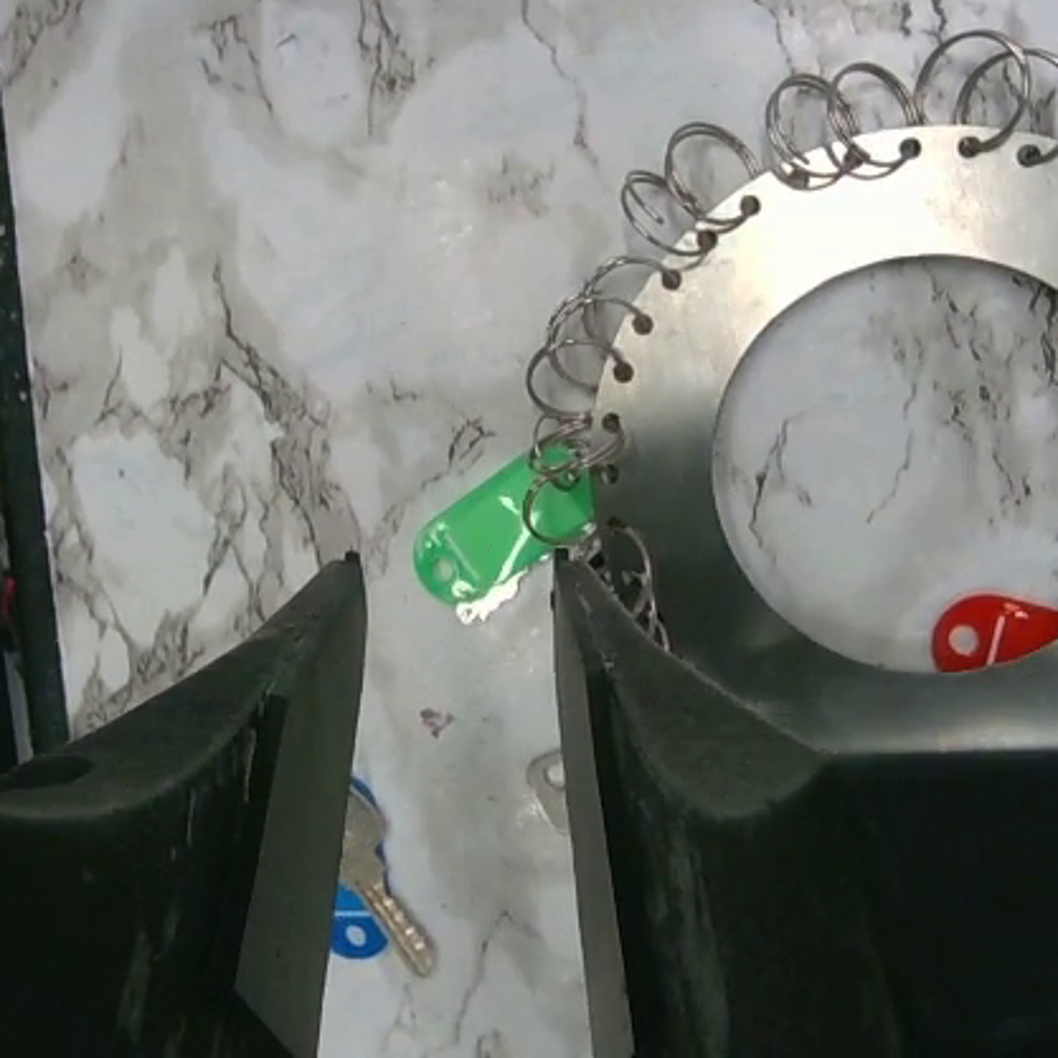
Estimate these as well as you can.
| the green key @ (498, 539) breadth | 0.023 m. |
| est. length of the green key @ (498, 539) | 0.049 m. |
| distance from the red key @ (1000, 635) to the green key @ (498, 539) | 0.110 m. |
